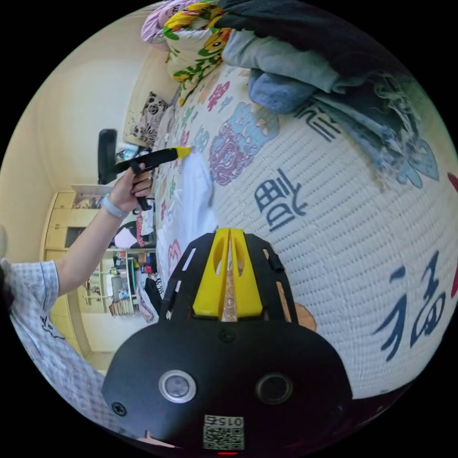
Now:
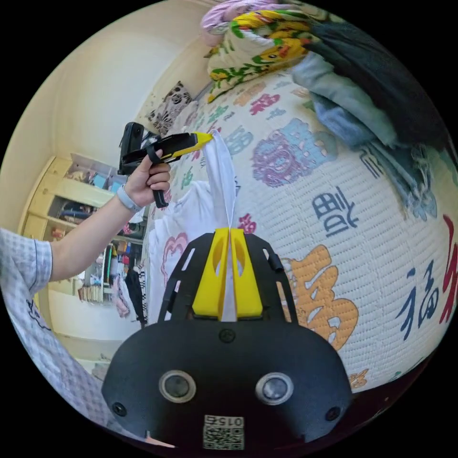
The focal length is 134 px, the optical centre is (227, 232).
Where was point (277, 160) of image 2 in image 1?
[225, 155]
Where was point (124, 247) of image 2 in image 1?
[144, 258]
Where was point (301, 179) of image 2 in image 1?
[245, 170]
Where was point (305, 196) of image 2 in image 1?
[248, 189]
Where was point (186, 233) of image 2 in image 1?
[177, 240]
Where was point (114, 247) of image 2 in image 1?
[135, 260]
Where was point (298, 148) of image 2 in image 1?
[241, 136]
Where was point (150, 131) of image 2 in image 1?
[140, 146]
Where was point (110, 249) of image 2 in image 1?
[131, 262]
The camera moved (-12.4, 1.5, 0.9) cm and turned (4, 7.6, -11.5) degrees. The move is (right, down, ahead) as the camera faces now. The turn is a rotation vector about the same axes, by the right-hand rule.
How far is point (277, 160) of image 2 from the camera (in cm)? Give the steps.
In image 1: (225, 155)
Lens distortion: too large to triangulate
Estimated depth ~ 27.2 cm
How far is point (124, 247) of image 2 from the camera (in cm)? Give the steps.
In image 1: (144, 258)
Lens distortion: too large to triangulate
Estimated depth ~ 226.7 cm
